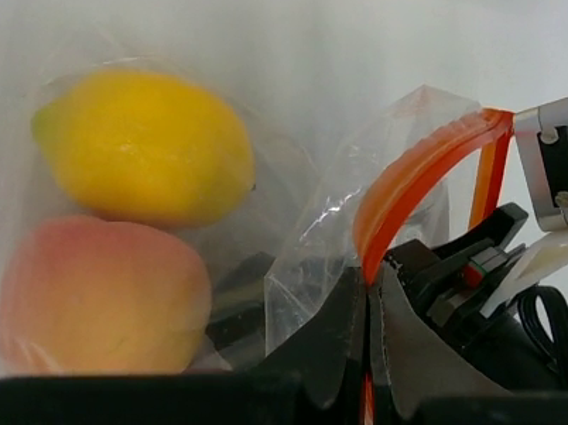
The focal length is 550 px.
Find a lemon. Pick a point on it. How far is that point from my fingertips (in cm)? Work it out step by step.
Where the fingertips would meet: at (368, 282), depth ≈ 14.9 cm
Lemon: at (146, 147), depth ≈ 21.4 cm
Forward = object depth − fingertip depth = 21.4 − 14.9 = 6.5 cm
Right of the fingertips ≈ -8.6 cm
Down from the fingertips ≈ -4.4 cm
Distance = √(forward² + right² + down²) = √(6.5² + (-8.6)² + (-4.4)²) = 11.6 cm
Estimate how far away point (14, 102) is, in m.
0.228
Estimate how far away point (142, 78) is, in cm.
21.9
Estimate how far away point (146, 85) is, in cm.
21.8
